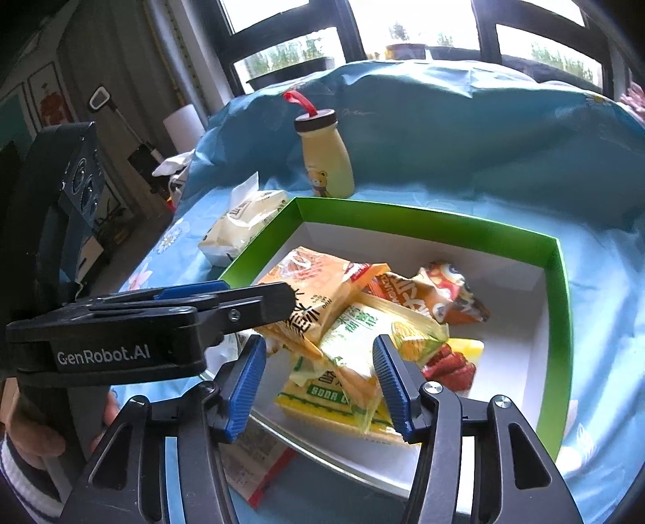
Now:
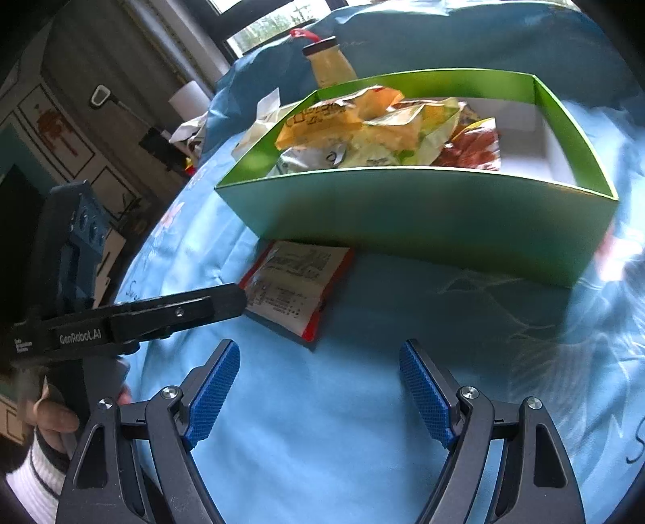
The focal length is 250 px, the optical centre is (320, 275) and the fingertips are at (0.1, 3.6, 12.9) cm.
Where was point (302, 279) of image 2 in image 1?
[250, 458]
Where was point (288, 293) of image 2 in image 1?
[238, 466]
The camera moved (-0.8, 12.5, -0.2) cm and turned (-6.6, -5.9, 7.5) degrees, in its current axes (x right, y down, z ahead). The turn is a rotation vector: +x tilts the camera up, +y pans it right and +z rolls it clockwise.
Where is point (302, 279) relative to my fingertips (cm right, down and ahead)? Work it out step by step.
In image 1: (250, 458)
Lens distortion: too large to triangulate
Depth: about 17.3 cm
Right of the camera = (x - centre x) * depth / focal length = (302 - 320) * 17.3 / 250 = -1.2 cm
Down from the camera = (y - centre y) * depth / focal length = (279 - 275) * 17.3 / 250 = 0.3 cm
From the fingertips = (right, down, depth) - fingertips = (-1.2, 0.3, 17.3) - (0.1, 3.6, 12.9) = (-1.3, -3.3, 4.4) cm
Is that point where the fingertips would close? no
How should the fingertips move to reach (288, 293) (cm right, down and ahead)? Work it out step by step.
In image 1: (238, 466)
Lens distortion: too large to triangulate
Depth: about 17.1 cm
Right of the camera = (x - centre x) * depth / focal length = (288 - 320) * 17.1 / 250 = -2.2 cm
Down from the camera = (y - centre y) * depth / focal length = (293 - 275) * 17.1 / 250 = 1.2 cm
From the fingertips = (right, down, depth) - fingertips = (-2.2, 1.2, 17.1) - (0.1, 3.6, 12.9) = (-2.3, -2.4, 4.2) cm
Is that point where the fingertips would close? no
